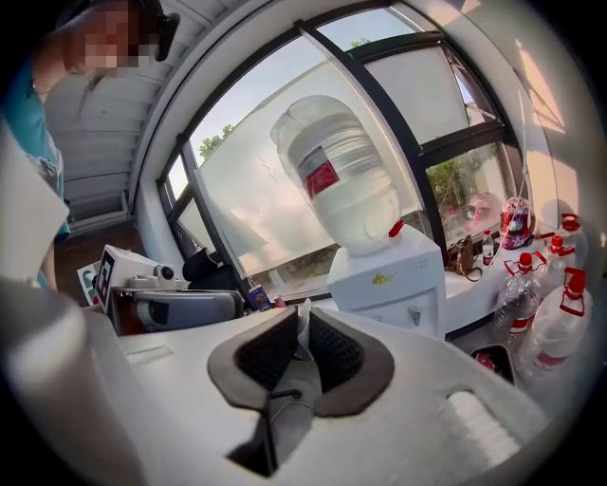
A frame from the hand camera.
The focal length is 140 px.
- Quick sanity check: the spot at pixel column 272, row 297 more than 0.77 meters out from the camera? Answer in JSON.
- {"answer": true}
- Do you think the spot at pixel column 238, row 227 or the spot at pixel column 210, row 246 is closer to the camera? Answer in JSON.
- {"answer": "spot at pixel column 238, row 227"}
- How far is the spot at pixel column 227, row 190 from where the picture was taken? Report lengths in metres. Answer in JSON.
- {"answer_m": 1.19}
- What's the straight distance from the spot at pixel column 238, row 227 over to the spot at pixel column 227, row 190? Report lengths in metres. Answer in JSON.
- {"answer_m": 0.36}
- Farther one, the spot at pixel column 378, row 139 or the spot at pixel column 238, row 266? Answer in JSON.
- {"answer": "spot at pixel column 238, row 266"}
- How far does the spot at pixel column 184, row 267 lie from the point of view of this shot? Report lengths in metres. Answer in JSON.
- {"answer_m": 0.91}
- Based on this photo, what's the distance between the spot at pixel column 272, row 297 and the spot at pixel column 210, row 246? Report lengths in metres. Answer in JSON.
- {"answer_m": 0.95}
